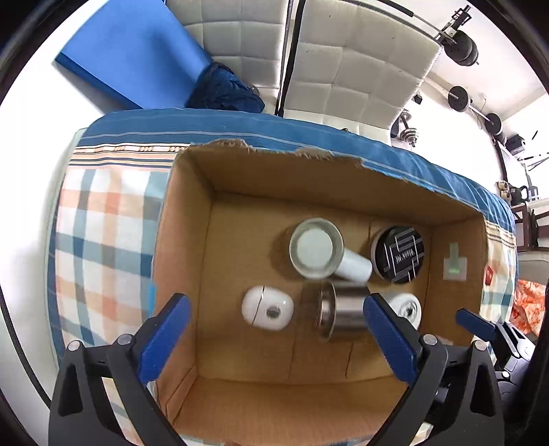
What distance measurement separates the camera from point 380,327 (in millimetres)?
90

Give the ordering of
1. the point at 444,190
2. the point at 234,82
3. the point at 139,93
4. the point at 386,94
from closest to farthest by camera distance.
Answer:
the point at 444,190
the point at 139,93
the point at 386,94
the point at 234,82

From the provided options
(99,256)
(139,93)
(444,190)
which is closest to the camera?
(99,256)

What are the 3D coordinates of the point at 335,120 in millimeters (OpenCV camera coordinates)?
(204, -386, 628)

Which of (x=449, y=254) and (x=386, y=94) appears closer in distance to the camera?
(x=449, y=254)

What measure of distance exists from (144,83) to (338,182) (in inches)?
20.97

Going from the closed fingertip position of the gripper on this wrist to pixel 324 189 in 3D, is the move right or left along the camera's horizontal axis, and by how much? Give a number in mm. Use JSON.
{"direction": "right", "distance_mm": 48}

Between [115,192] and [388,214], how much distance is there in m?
0.378

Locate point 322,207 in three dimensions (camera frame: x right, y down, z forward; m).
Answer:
(0.057, -0.031, 0.254)

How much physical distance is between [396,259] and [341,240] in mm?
78

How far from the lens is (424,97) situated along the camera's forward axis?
1.233 metres

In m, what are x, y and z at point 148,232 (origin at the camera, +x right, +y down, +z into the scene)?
(-0.164, 0.000, 0.235)

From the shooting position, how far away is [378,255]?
0.767 ft

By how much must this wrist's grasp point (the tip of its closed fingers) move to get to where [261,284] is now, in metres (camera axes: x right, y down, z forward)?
(-0.016, 0.025, 0.110)

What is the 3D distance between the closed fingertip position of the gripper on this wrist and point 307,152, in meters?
0.096

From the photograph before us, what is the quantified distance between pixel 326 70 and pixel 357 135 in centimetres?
35.6

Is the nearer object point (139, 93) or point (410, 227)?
point (410, 227)

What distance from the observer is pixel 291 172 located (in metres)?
0.173

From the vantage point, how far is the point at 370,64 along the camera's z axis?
0.398 meters

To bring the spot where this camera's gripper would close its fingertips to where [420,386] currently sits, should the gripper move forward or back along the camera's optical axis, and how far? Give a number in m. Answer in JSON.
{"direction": "back", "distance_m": 0.088}

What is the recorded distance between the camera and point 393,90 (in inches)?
17.97

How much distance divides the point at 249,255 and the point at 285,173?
0.108 m

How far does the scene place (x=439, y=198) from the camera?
0.162 meters

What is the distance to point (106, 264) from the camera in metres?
0.224

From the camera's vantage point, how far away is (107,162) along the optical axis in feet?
0.771

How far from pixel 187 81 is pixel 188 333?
0.648m

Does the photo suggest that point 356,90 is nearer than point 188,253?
No
